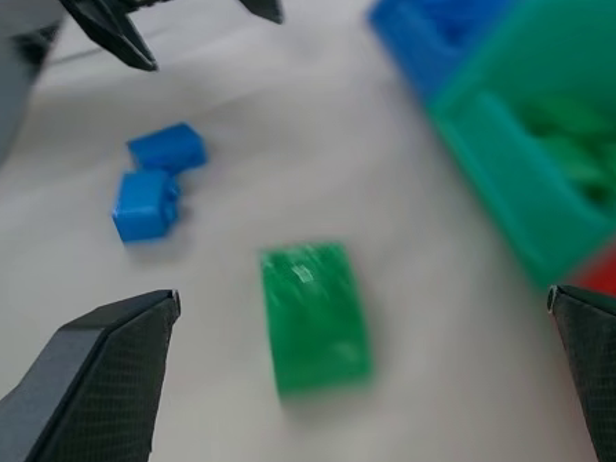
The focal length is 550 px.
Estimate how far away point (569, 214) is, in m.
0.17
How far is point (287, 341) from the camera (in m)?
0.17
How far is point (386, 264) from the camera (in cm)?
21.0
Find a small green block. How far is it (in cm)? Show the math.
Position in the image: (319, 345)
Opposite edges: (268, 323), (362, 308)
Span in pixels = √((362 - 268)² + (323 - 308)²) = 95 px
Real span ≈ 3.1 cm
Depth = focal length × real span / span in pixels = 550 × 3.1 / 95 = 17.9 cm
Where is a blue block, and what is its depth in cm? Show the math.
Position in the image: (145, 213)
Opposite edges: (115, 206), (177, 206)
Span in pixels = 177 - 115 = 62 px
Real span ≈ 2.5 cm
Depth = focal length × real span / span in pixels = 550 × 2.5 / 62 = 22.2 cm
